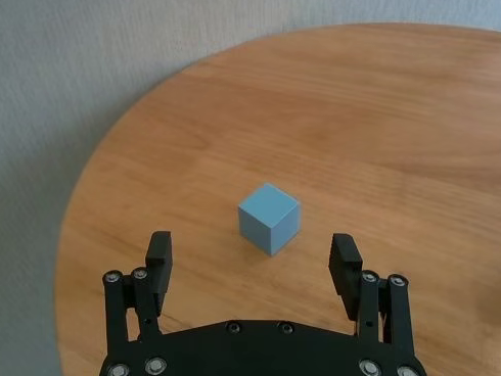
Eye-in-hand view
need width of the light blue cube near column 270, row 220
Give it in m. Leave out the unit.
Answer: 0.041
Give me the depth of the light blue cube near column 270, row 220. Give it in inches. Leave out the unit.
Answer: 10.2
